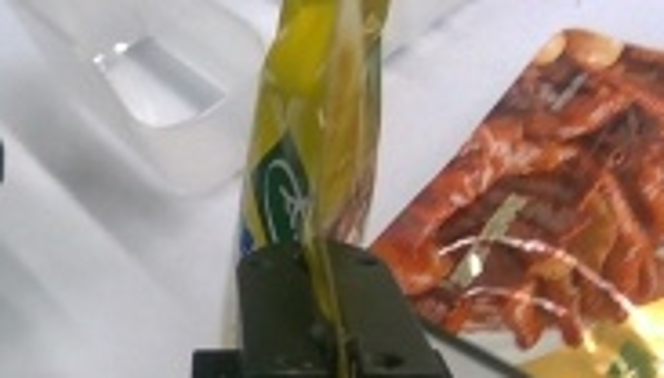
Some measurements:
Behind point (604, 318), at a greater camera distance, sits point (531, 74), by 87 mm.
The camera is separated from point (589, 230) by 296 mm.
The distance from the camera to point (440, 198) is 325 mm.
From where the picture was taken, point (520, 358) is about 272 mm away.
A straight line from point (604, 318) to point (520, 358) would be 31 mm long.
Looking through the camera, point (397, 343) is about 84 mm away.
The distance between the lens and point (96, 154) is 385 mm.
